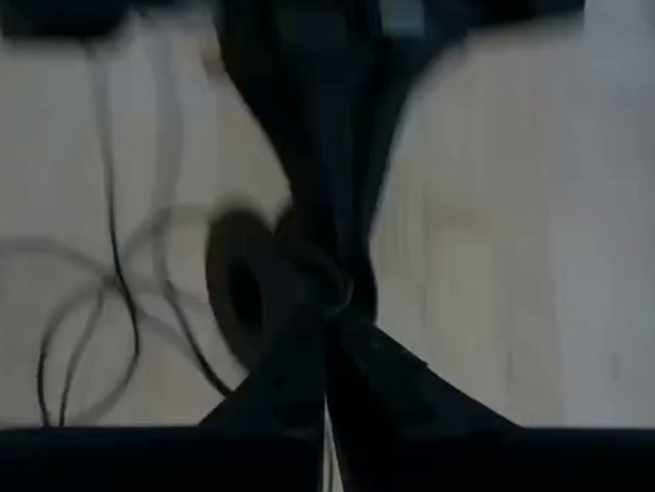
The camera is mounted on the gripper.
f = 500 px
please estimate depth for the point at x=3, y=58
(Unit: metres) About 0.280 meters
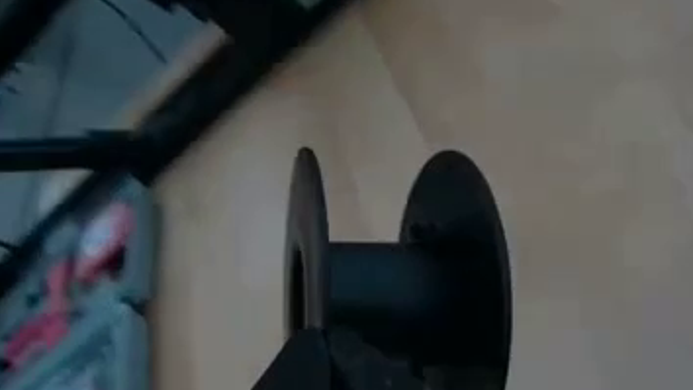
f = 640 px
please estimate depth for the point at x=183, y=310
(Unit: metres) About 0.387 meters
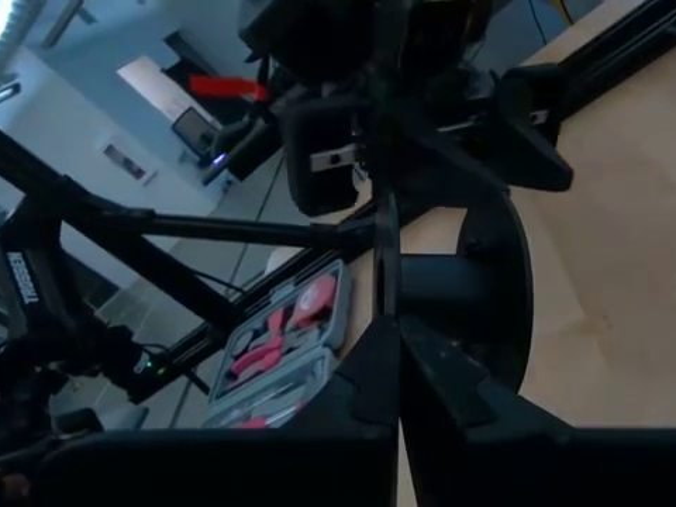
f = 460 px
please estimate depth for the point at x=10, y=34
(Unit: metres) About 3.910 meters
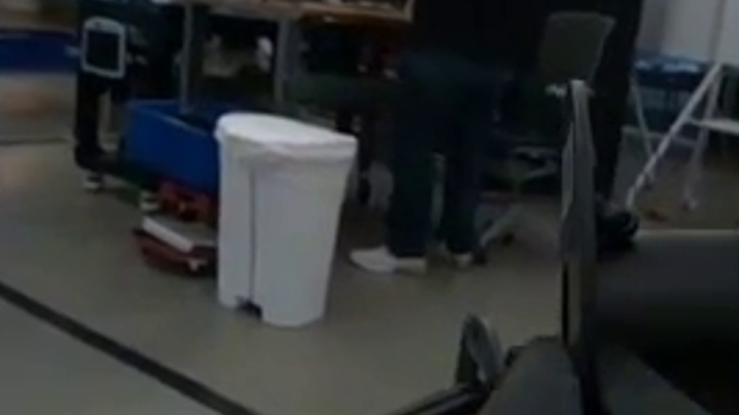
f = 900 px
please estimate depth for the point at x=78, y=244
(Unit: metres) About 3.440 meters
